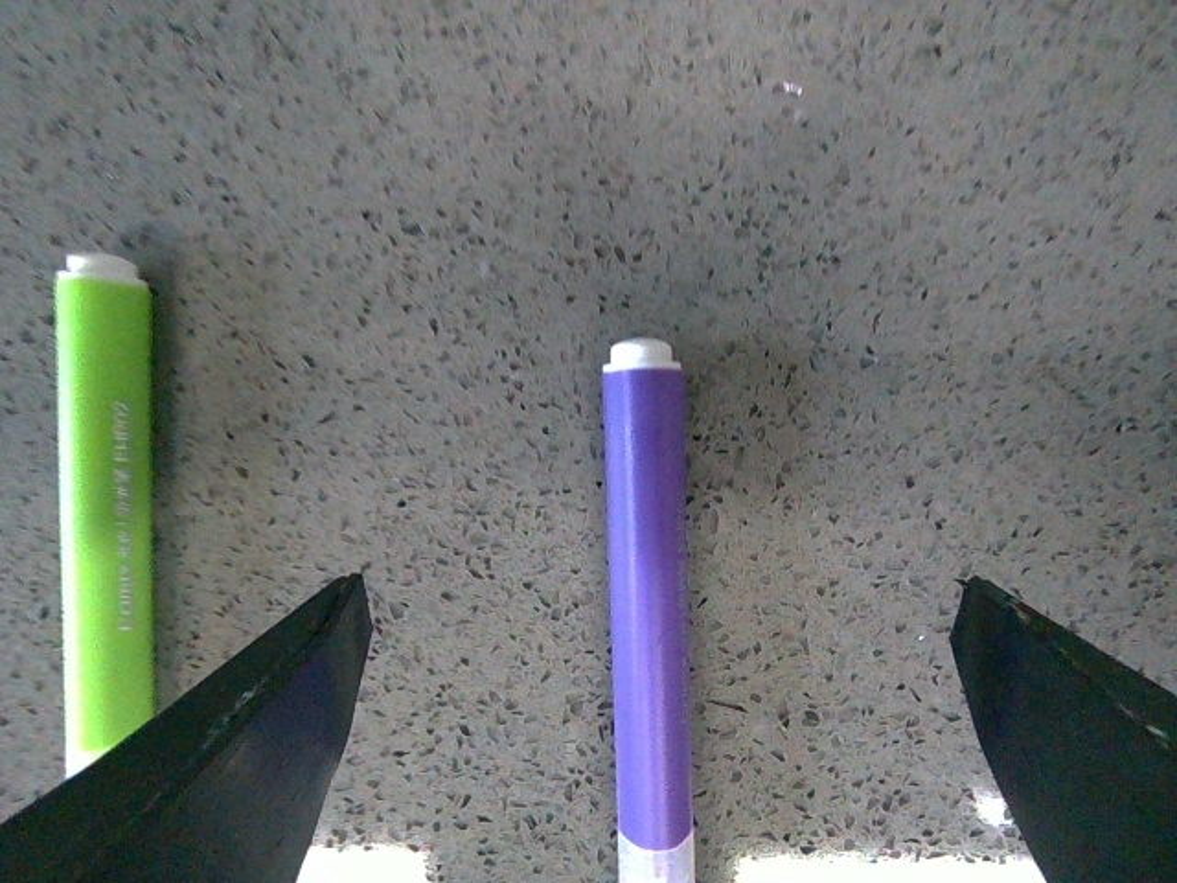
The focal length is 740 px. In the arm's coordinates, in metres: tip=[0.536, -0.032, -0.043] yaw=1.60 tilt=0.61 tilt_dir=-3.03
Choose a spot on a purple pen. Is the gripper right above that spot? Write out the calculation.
Purple pen: at (644, 376)
Going straight down, the gripper lands at: (643, 582)
Offset right in the picture ≈ 0.000 m
Offset up in the picture ≈ 0.038 m
Picture right, in the arm's axes = (cos(yaw), sin(yaw)) = (cos(1.60), sin(1.60)) = (-0.029, 1.000)
Picture up, in the arm's axes = (-sin(yaw), cos(yaw)) = (-1.000, -0.029)
Move = offset right × picture right + offset up × picture up = 0.000 × (-0.029, 1.000) + 0.038 × (-1.000, -0.029) = (-0.038, -0.001) m
Target = tip + move = (0.536, -0.032) + (-0.038, -0.001) = (0.498, -0.033) m
Length of the move = √((-0.038)² + (-0.001)²) = 0.038 m
Lined up (within 0.02 m)? 0.038 ≥ 0.02, so no
